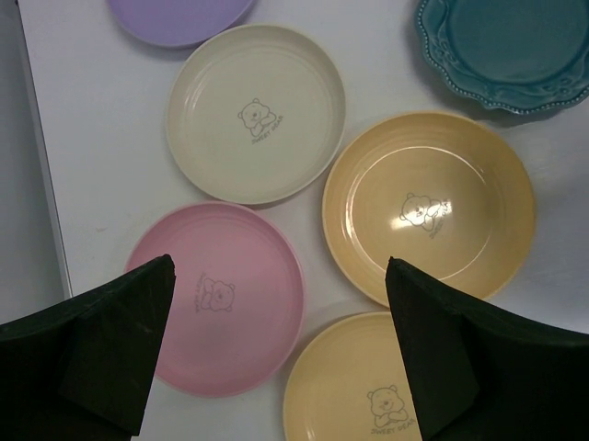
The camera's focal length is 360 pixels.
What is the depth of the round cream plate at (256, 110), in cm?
41.2
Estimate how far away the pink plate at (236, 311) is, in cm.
37.1
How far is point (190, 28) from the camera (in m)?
0.420
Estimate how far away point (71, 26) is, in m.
0.451
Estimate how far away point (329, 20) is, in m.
0.406
